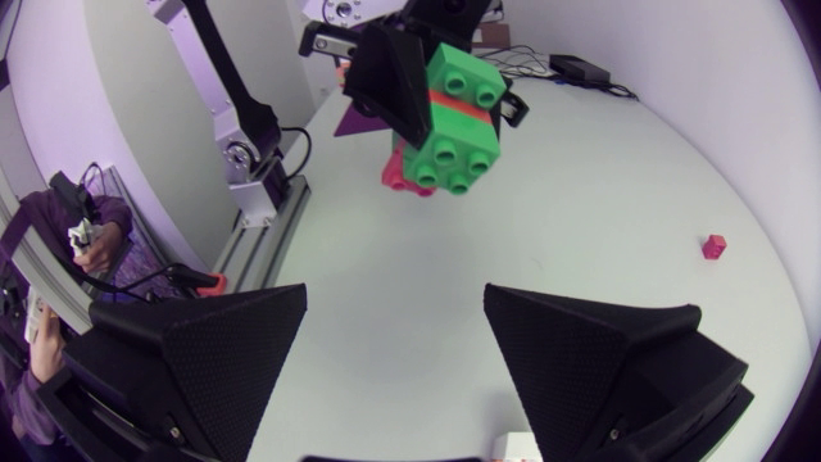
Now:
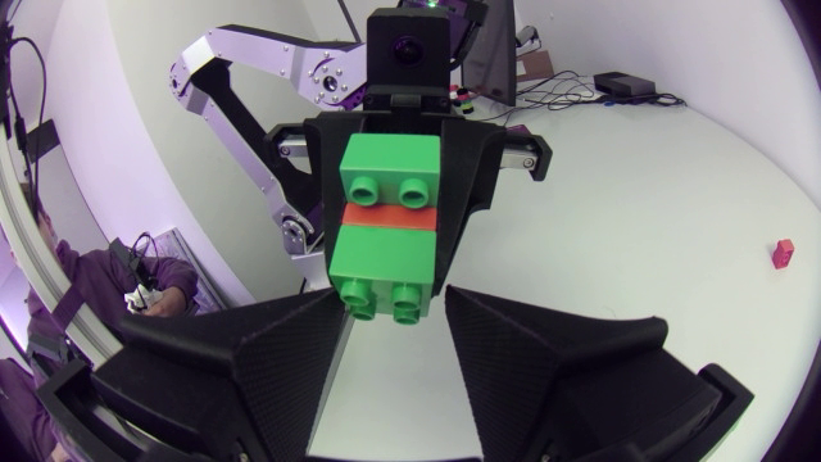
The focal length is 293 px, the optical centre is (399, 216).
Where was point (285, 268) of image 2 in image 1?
[218, 206]
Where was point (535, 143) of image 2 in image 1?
moved
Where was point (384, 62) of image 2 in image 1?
moved
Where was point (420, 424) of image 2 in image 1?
[351, 357]
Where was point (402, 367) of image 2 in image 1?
[333, 301]
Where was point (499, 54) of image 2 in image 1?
hidden
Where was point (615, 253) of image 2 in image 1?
[545, 214]
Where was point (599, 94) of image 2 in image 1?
[552, 72]
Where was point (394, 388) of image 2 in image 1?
[325, 321]
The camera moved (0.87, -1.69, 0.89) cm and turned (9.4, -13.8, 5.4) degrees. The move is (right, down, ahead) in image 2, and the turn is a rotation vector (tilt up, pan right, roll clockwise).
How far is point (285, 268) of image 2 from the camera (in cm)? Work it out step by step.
In image 1: (218, 206)
Lens distortion: too large to triangulate
Estimated depth ≈ 152.0 cm
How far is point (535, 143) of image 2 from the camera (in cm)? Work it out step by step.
In image 1: it moved, so can't triangulate
Estimated depth ≈ 14.7 cm
